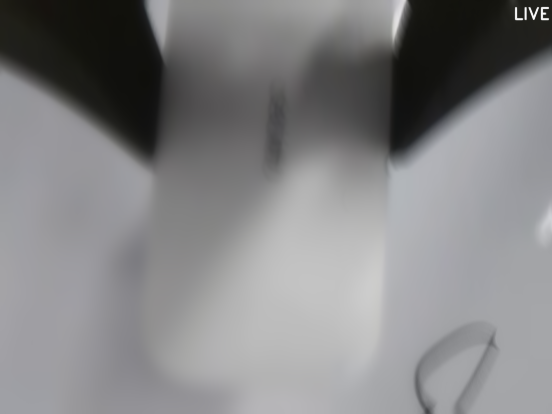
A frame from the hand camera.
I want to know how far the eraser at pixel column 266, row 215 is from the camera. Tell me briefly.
About 10.4 cm from the camera.
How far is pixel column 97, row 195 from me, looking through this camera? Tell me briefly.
Around 25.8 cm.
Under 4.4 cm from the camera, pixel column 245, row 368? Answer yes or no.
no
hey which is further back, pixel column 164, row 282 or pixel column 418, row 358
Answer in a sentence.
Pixel column 418, row 358, it's more distant.
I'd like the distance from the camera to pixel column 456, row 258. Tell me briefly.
Depth: 26.9 cm.
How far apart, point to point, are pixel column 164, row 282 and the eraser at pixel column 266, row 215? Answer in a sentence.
I'd say 3.1 cm.
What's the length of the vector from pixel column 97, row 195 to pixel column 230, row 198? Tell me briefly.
Estimated: 18.2 cm.
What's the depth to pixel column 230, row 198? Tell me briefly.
Looks like 10.5 cm.
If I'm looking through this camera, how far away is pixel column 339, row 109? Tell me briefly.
Estimated at 10.6 cm.
